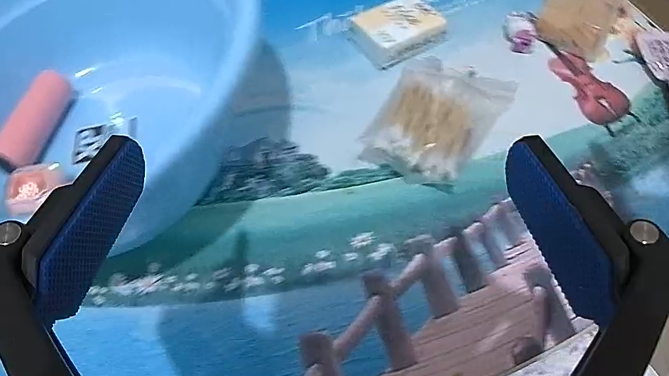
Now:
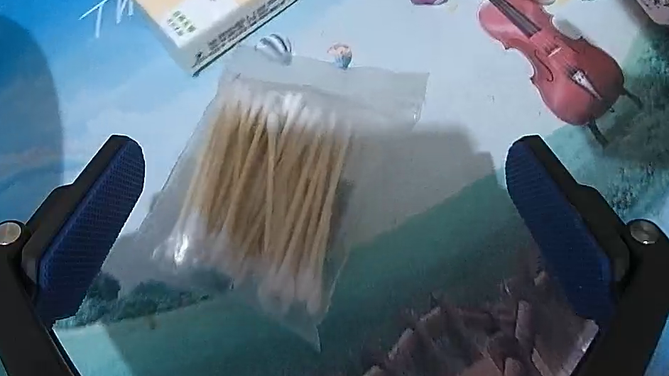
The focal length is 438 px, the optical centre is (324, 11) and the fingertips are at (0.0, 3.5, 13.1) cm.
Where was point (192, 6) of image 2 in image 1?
[390, 29]
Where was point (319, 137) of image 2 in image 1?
[458, 104]
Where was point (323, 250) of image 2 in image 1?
[457, 154]
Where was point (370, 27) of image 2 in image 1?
[485, 59]
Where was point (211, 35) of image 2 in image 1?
[400, 47]
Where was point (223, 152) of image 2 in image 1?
[409, 102]
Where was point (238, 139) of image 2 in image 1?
[418, 97]
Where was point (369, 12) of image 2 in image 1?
[485, 52]
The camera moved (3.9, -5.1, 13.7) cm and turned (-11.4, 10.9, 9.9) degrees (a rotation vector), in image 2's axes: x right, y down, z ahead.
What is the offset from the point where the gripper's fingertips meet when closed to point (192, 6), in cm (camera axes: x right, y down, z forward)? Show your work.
In image 1: (390, 29)
Lens distortion: small
Corrected for the turn = (390, 29) rotated by (11.4, -10.9, -9.9) degrees = (301, -63)
Parallax in x = 301 - 192 = 109 px
Pixels from centre = 301 - 324 = -23 px
Depth = (focal length * move right - pixels from centre * move ahead) / parallax = (438 * 3.9 - (-23) * 13.7) / 109 = (1708.2 - (-315.1)) / 109 = 2023.3 / 109 = 18.6 cm
Right of the camera ~ -5.8 cm
Down from the camera ~ -0.2 cm
From the fingertips = (right, down, depth) - fingertips = (-5.8, -0.2, 18.6) - (0.0, 3.5, 13.1) = (-5.8, -3.7, 5.5) cm
If I closed now, would that point be between the fingertips? no
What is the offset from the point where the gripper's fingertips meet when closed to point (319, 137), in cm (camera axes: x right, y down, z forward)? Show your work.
In image 1: (458, 104)
Lens distortion: small
Corrected for the turn = (458, 104) rotated by (11.4, -10.9, -9.9) degrees = (375, -2)
Parallax in y = -2 - 137 = -139 px
Pixels from centre = -2 - 11 = -13 px
Depth = (focal length * move down - pixels from centre * move ahead) / parallax = (438 * (-5.1) - (-13) * 13.7) / (-139) = (-2233.8 - (-178.1)) / (-139) = -2055.7 / (-139) = 14.8 cm
Right of the camera ~ -0.2 cm
Down from the camera ~ 4.4 cm
From the fingertips = (right, down, depth) - fingertips = (-0.2, 4.4, 14.8) - (0.0, 3.5, 13.1) = (-0.2, 0.9, 1.7) cm
If I closed now, would that point be between the fingertips? maybe
